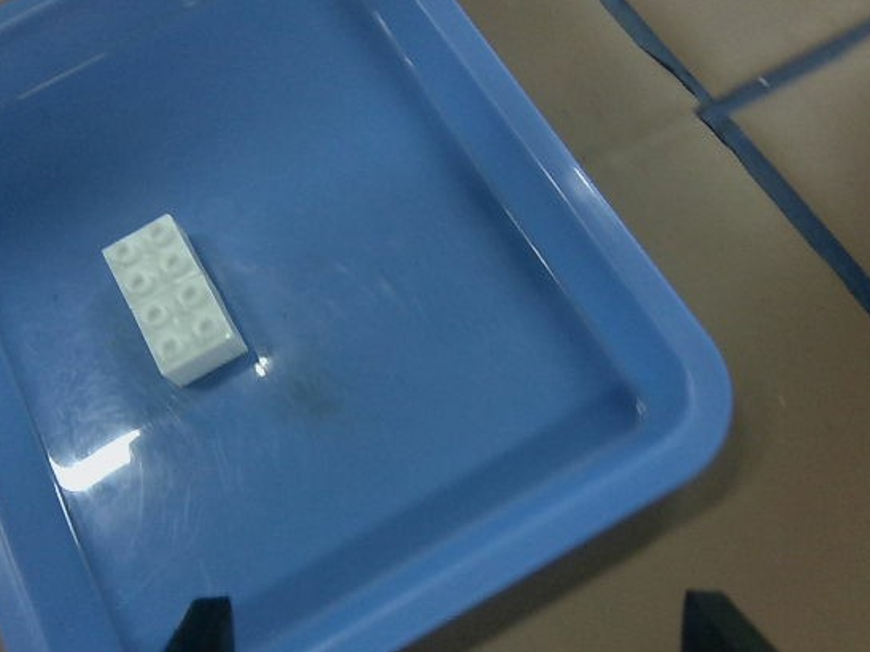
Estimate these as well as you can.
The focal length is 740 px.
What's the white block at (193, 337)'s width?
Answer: The estimated width of the white block at (193, 337) is 3.3 cm.
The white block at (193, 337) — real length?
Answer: The longest side of the white block at (193, 337) is approximately 6.7 cm.
